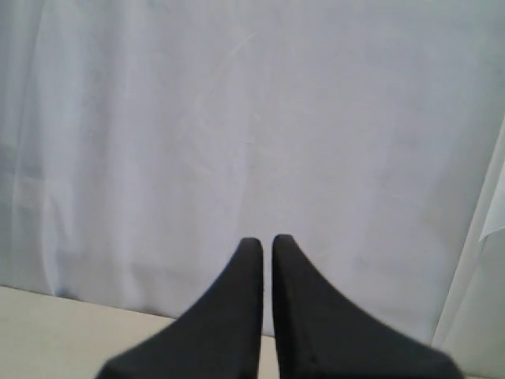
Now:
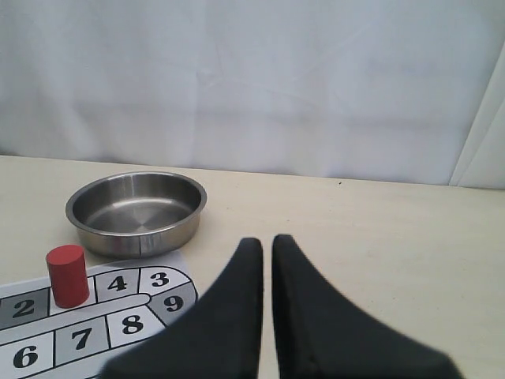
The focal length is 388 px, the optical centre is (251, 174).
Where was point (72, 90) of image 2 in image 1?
[133, 256]
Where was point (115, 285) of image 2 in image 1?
out of view
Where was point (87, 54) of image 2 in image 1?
[149, 233]
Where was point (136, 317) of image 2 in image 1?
out of view
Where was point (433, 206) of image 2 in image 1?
out of view
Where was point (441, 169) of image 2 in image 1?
hidden
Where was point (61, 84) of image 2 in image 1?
[126, 252]
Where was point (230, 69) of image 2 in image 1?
hidden
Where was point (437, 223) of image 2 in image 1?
out of view
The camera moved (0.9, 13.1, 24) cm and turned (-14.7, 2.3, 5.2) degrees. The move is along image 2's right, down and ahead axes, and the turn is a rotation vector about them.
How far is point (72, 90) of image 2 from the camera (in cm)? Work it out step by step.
Same point in image 1: (133, 256)
Lens distortion: small
Corrected for the turn = (133, 256) rotated by (14.7, -2.3, -5.2) degrees = (122, 167)
Shift in y = 167 − 90 = 77 px
Pixels from centre = 167 − 174 = -7 px
Depth = (focal length × move down − pixels from centre × move ahead) / shift = (388 × 13.1 − (-7) × 24) / 77 = (5082.8 − (-168)) / 77 = 5250.8 / 77 = 68.2 cm
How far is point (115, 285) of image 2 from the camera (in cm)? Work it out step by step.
Same point in image 1: out of view, so can't triangulate
Estimated depth ≈ 43.5 cm
